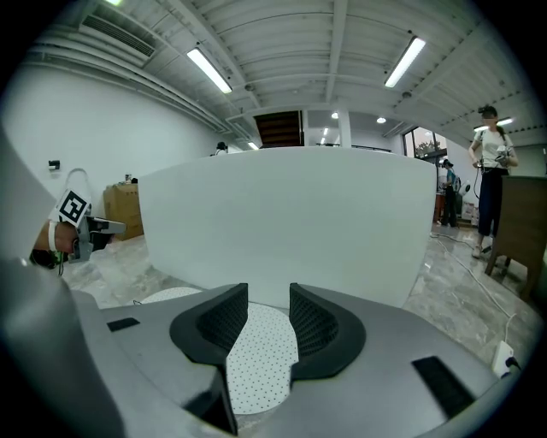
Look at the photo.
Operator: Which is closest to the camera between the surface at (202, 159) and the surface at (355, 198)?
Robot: The surface at (355, 198).
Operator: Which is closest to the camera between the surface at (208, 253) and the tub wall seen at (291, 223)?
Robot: The tub wall seen at (291, 223).
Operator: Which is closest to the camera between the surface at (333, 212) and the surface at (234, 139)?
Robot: The surface at (333, 212).
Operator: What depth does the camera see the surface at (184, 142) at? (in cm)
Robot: 247 cm.
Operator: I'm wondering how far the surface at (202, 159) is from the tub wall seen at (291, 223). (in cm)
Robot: 37 cm.
